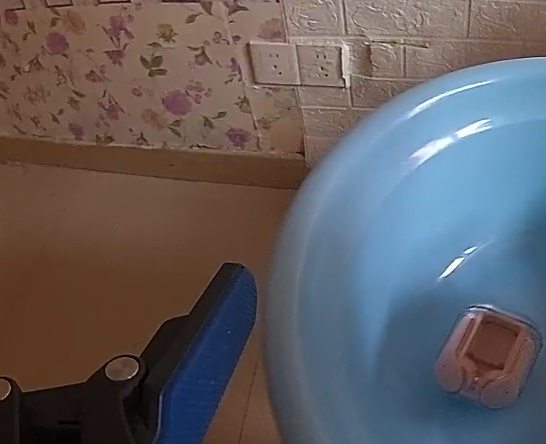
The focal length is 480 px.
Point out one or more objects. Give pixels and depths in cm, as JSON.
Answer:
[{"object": "big blue basin", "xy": [330, 237], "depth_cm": 16.6}, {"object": "brown insert", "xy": [488, 359], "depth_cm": 18.3}]

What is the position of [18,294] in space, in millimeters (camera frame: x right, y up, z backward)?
(-629, -193, -1048)

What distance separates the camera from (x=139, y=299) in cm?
98.9

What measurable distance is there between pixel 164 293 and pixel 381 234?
2.811ft

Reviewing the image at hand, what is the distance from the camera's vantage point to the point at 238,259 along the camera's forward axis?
3.255 ft

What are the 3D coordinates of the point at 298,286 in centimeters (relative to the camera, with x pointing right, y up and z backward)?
(0.7, -2.0, -14.8)

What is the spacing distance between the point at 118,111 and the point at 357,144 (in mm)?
952

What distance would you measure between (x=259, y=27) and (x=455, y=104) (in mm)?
634

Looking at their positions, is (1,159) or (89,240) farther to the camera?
(1,159)

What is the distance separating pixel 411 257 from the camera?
20.6 centimetres

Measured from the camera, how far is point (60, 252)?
109.6 centimetres

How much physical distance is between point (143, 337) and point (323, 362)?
87.1cm

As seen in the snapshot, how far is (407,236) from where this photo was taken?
20.1 centimetres

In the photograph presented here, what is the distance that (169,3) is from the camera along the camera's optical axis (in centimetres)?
76.9

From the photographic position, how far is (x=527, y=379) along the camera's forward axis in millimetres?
190

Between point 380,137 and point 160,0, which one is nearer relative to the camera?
point 380,137

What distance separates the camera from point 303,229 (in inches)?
6.35

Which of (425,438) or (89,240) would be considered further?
(89,240)
